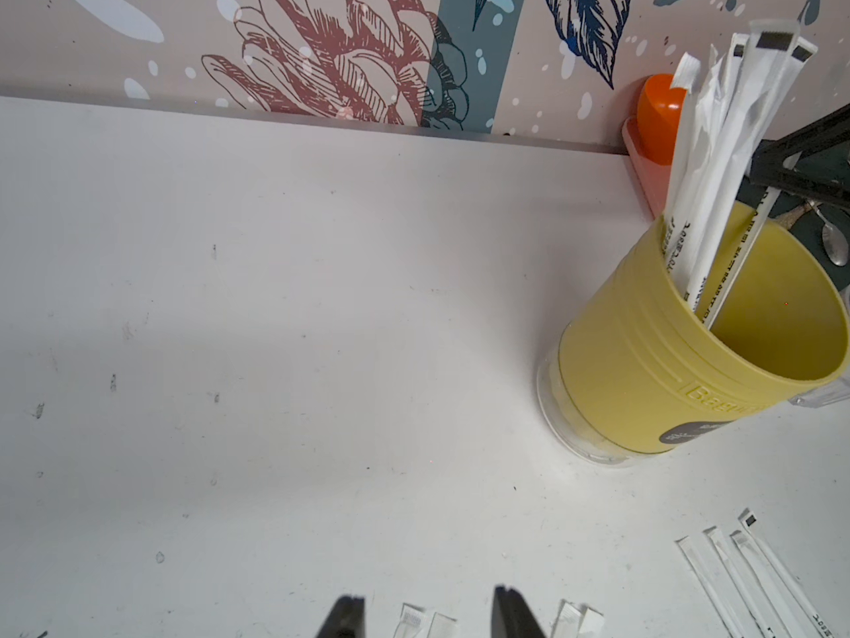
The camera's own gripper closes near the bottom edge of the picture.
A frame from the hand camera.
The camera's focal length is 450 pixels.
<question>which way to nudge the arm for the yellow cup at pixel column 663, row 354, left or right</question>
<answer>Right</answer>
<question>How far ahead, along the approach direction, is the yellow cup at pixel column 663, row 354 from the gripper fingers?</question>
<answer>5.7 inches</answer>
